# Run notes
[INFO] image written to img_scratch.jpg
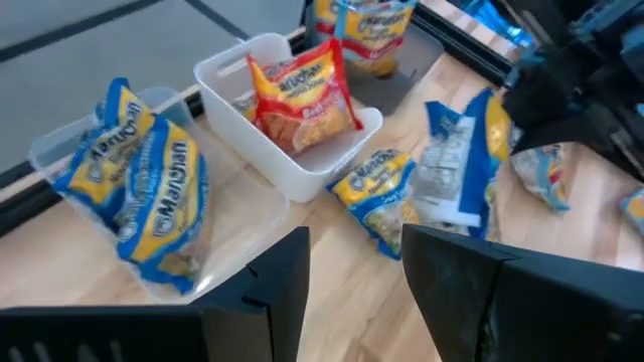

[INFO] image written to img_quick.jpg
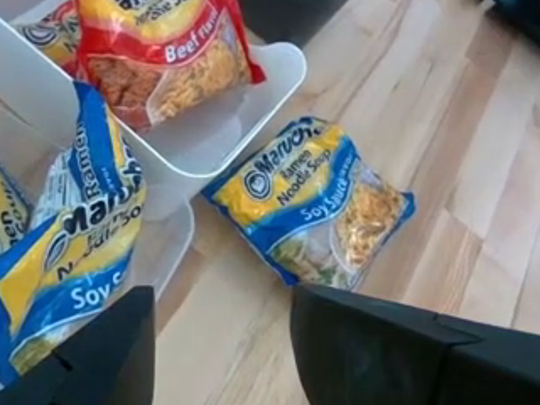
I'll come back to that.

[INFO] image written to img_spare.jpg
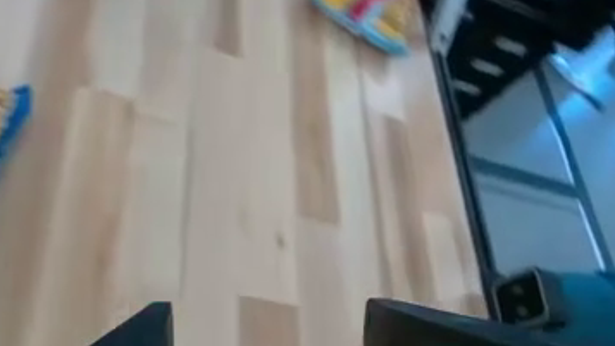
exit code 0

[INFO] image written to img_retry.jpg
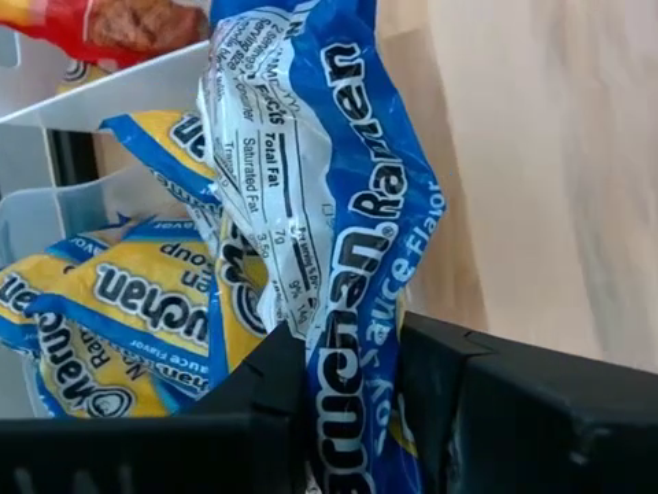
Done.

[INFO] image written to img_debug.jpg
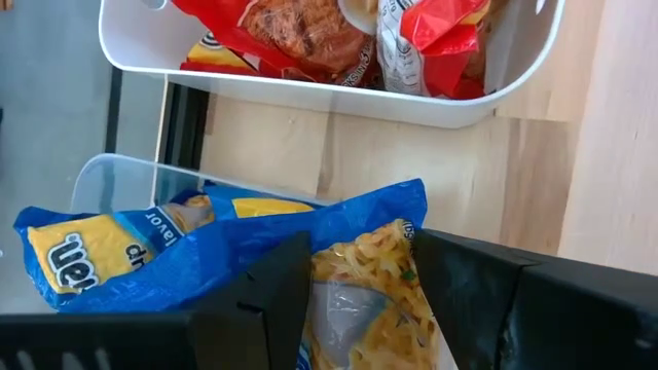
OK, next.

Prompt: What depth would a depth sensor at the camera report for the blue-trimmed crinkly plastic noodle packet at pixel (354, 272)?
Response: 98 millimetres

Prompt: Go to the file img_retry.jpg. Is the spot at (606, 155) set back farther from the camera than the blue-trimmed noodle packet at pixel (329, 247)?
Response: yes

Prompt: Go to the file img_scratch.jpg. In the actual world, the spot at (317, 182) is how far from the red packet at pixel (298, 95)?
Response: 103 millimetres

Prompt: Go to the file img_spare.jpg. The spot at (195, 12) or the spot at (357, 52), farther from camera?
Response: the spot at (357, 52)

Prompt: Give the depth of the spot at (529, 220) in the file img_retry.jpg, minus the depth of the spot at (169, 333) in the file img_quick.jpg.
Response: -117 millimetres

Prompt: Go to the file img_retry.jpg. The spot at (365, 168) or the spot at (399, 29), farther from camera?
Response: the spot at (399, 29)

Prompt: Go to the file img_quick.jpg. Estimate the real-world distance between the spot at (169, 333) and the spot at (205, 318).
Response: 26 millimetres

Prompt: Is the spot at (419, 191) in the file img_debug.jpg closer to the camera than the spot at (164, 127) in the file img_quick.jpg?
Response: yes

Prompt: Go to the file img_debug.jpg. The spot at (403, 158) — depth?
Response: 180 millimetres

